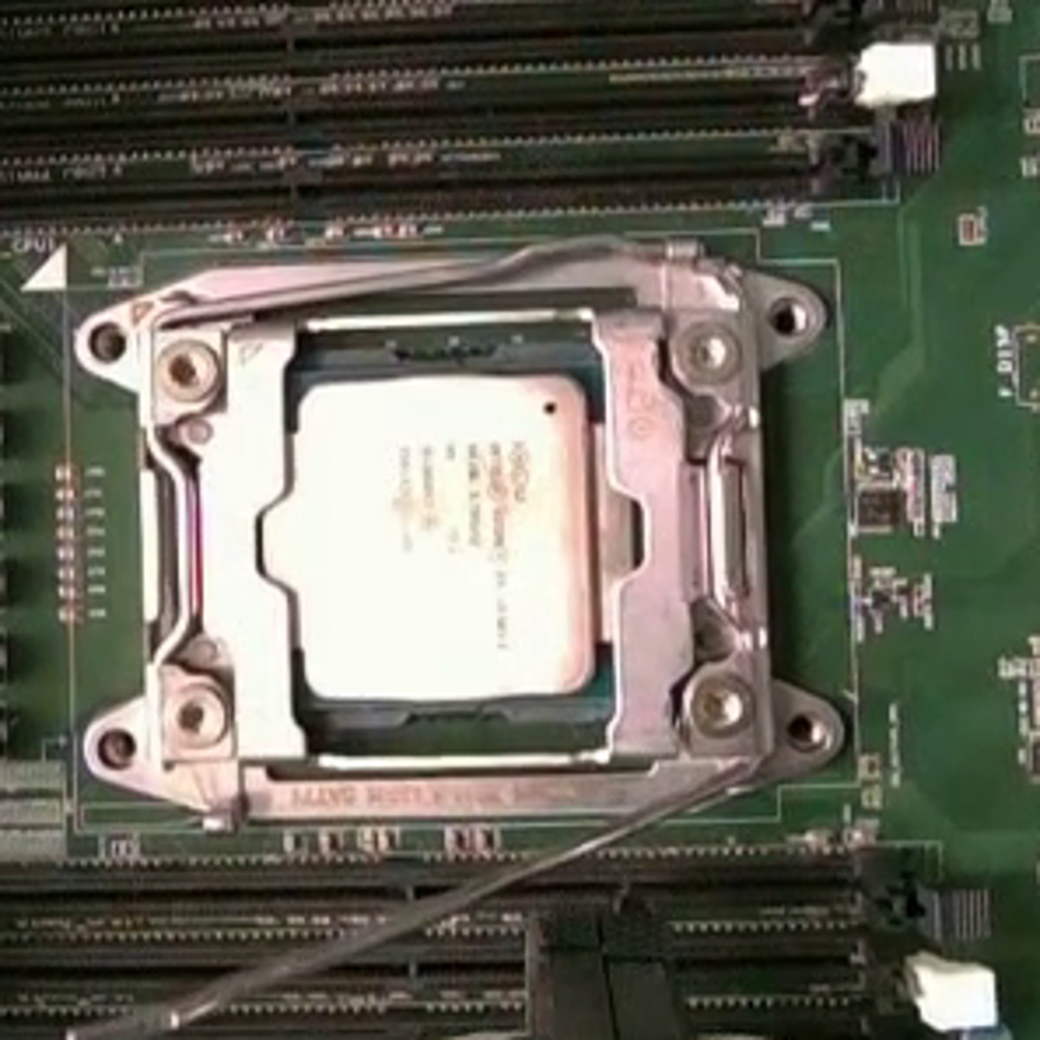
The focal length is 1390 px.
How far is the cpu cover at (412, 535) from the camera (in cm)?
18.6
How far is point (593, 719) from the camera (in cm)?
18.5
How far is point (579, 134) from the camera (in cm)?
19.1
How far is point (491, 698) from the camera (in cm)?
18.3
